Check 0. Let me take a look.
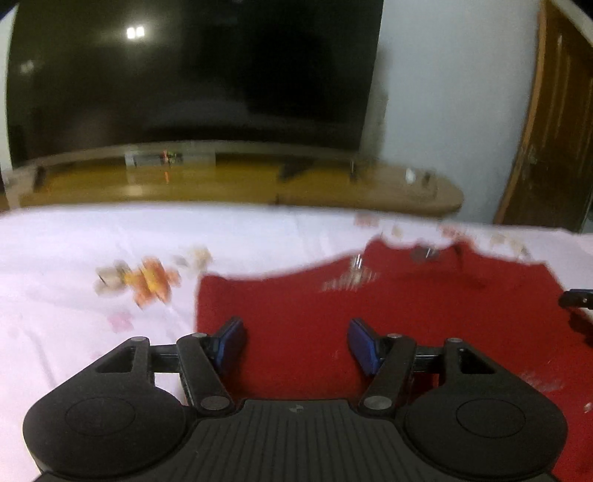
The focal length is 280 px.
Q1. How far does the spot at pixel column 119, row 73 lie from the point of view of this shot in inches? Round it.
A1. Its depth is about 19 in.

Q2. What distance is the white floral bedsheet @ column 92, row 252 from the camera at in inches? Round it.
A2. Looks like 8 in.

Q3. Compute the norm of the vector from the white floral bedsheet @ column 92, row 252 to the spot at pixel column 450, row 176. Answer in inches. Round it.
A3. About 53 in.

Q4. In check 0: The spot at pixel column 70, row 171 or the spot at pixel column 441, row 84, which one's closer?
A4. It looks like the spot at pixel column 70, row 171 is nearer.

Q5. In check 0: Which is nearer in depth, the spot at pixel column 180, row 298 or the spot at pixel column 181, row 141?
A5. Should be the spot at pixel column 180, row 298.

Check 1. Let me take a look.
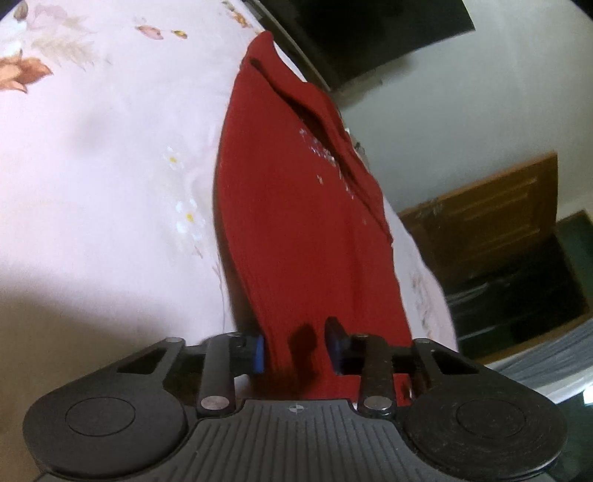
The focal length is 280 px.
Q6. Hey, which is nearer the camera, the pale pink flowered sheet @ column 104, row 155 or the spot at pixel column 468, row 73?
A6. The closer one is the pale pink flowered sheet @ column 104, row 155.

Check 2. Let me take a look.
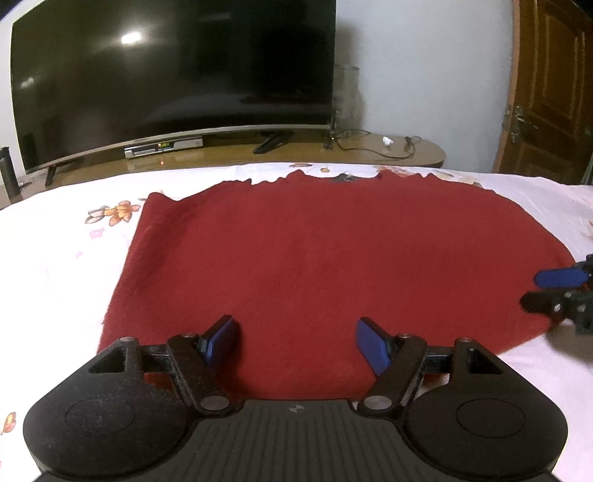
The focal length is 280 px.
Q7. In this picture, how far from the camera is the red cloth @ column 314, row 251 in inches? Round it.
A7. The camera is 8 in from the red cloth @ column 314, row 251.

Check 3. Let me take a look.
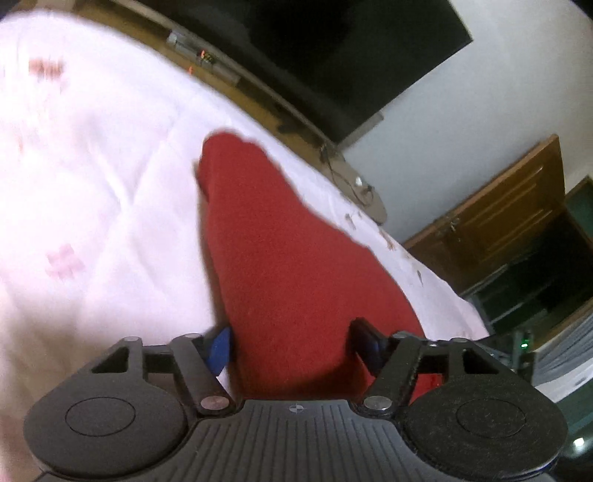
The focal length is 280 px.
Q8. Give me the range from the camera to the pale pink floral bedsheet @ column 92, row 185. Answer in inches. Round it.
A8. Approximately 5 in.

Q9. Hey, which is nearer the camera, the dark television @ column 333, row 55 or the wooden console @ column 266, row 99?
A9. That would be the dark television.

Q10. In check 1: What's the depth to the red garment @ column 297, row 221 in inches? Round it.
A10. Close to 8 in.

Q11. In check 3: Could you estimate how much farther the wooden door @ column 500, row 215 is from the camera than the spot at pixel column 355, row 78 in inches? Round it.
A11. That's about 30 in.

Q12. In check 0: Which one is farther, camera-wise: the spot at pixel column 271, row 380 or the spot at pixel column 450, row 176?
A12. That would be the spot at pixel column 450, row 176.

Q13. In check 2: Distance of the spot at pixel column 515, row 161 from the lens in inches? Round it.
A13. Looks like 41 in.

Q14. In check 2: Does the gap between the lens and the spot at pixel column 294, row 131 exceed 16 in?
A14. Yes.

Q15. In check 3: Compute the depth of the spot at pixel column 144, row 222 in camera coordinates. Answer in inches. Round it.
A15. The camera is 6 in from the spot at pixel column 144, row 222.

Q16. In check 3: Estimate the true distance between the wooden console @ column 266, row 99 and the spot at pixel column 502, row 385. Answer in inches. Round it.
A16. 36 in

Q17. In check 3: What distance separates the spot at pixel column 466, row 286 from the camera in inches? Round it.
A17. The camera is 81 in from the spot at pixel column 466, row 286.

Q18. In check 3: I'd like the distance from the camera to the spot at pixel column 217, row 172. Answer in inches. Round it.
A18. It's roughly 7 in from the lens.

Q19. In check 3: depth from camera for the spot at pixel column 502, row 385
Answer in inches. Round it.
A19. I'd say 2 in.

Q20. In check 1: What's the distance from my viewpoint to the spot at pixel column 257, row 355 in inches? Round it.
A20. I'd estimate 4 in.

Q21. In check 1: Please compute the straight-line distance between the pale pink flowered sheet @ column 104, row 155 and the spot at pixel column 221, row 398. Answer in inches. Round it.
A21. Roughly 4 in in a straight line.

